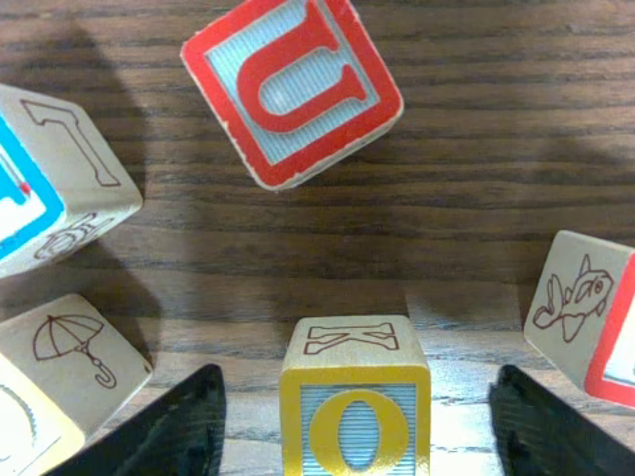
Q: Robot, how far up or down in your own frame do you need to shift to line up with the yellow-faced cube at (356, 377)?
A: 1.2cm up.
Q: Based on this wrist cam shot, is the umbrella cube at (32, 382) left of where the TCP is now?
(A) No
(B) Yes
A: B
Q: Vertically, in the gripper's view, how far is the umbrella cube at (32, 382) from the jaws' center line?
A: 1.1cm up.
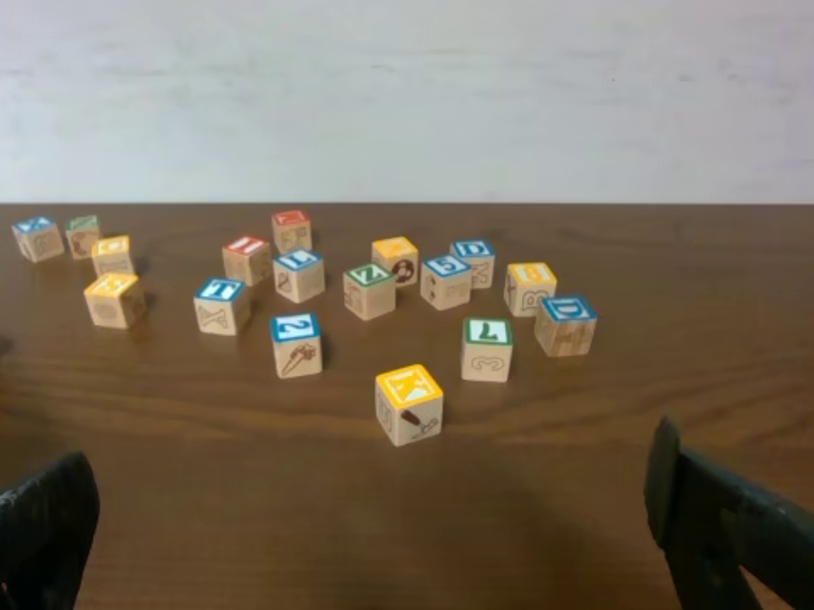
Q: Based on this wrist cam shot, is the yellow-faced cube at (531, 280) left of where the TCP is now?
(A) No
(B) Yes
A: A
